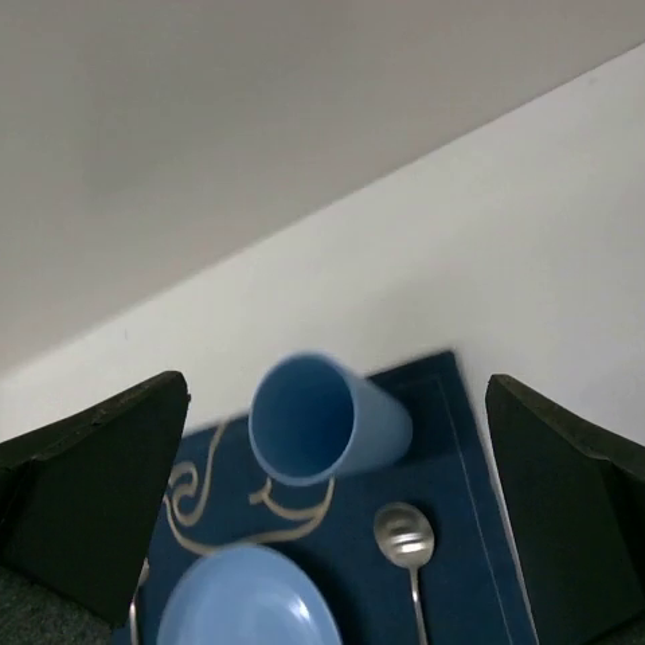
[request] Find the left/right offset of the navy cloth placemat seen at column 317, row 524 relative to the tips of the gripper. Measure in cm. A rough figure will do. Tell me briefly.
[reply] Close to 3 centimetres left.
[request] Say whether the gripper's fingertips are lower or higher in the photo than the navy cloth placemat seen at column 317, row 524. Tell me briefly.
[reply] In the photo, the gripper's fingertips appear higher than the navy cloth placemat seen at column 317, row 524.
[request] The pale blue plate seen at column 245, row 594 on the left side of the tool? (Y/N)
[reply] Y
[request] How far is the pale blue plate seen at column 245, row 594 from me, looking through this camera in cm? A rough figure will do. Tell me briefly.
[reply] Roughly 48 centimetres.
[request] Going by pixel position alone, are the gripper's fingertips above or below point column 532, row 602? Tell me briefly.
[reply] In the image, the gripper's fingertips are above point column 532, row 602.
